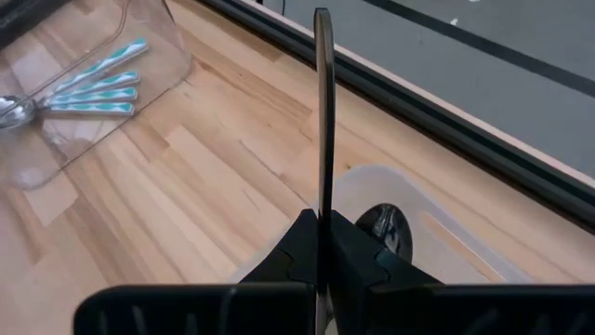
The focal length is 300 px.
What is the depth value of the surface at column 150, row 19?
39.9 cm.
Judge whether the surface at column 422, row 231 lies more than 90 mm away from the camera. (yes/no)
Yes.
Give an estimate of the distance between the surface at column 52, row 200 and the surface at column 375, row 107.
33.5 cm.
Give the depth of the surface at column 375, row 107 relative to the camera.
28.4 cm.
